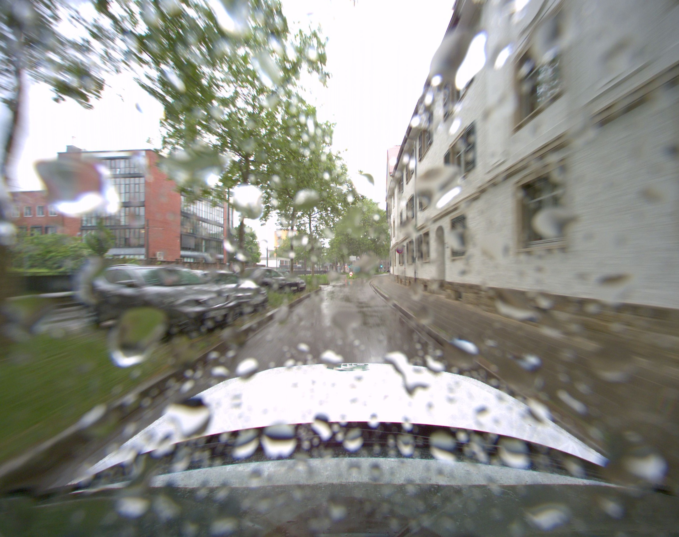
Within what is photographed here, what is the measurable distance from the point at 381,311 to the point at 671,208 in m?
6.34

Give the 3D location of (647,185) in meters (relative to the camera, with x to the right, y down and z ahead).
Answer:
(4.25, -1.13, 3.56)

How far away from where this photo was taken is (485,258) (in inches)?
300

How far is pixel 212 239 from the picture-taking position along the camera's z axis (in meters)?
48.5

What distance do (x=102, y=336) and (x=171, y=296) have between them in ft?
3.95

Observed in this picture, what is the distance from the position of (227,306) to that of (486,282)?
23.5ft

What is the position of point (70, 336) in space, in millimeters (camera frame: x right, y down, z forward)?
(-4162, 1036, 3861)

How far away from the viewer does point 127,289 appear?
5264 mm

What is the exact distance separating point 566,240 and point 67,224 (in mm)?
53779

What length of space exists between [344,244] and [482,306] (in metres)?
48.4

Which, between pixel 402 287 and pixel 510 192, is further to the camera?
pixel 402 287

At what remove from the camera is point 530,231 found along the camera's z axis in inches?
239

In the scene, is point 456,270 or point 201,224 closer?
point 456,270

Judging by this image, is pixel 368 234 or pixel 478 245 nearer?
pixel 478 245

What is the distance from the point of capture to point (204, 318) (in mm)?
5305

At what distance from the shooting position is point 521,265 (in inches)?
241

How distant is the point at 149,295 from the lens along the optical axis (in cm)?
495

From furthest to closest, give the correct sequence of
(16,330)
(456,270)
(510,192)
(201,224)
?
(201,224)
(456,270)
(510,192)
(16,330)

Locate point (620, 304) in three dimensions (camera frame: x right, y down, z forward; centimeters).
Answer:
(418, 56, 385)

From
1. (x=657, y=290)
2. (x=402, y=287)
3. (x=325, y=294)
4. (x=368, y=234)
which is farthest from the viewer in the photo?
(x=368, y=234)

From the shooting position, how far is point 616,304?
12.8 feet

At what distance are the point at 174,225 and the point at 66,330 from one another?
41.7m

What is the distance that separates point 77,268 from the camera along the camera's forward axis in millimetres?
21091
